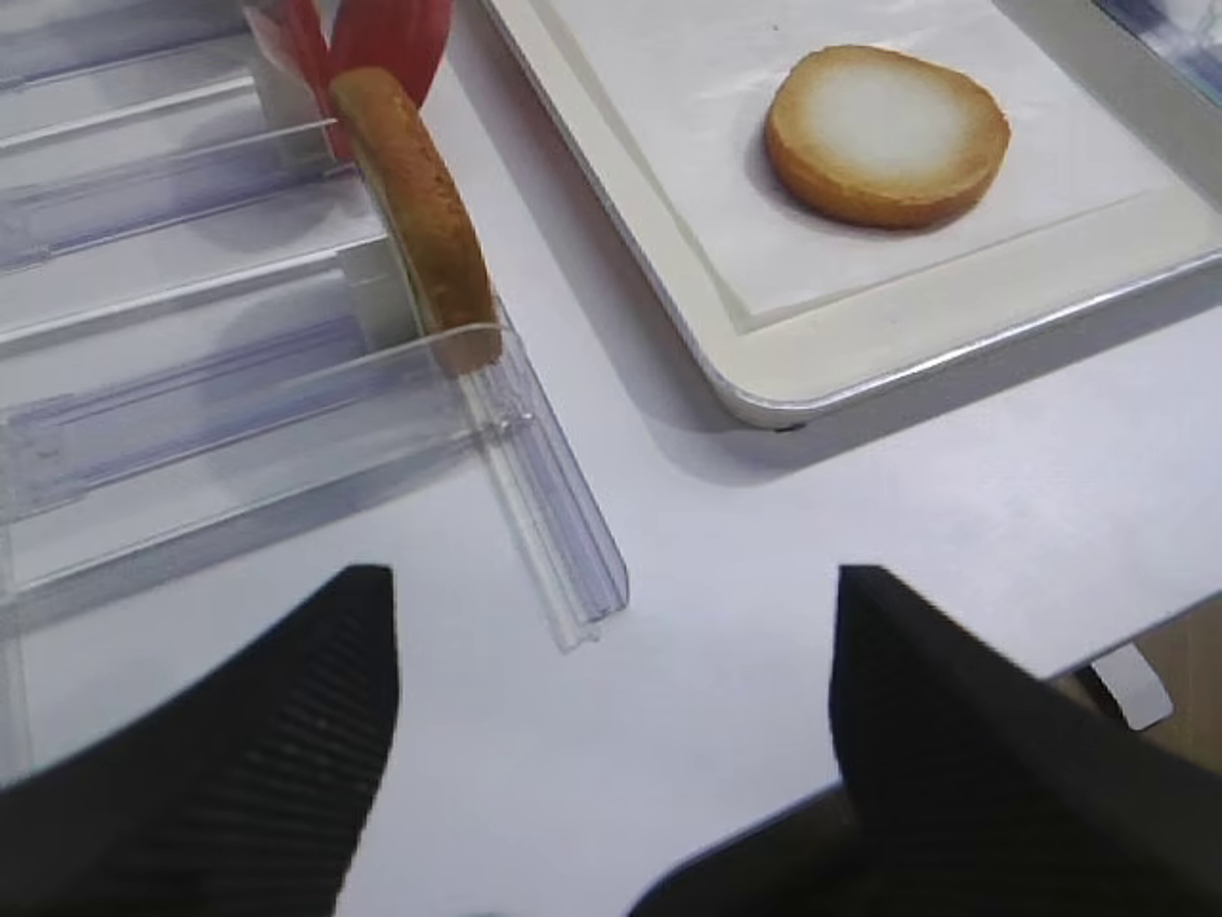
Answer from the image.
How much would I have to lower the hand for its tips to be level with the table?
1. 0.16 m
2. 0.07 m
1
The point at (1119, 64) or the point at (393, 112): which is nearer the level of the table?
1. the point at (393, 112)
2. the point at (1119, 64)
2
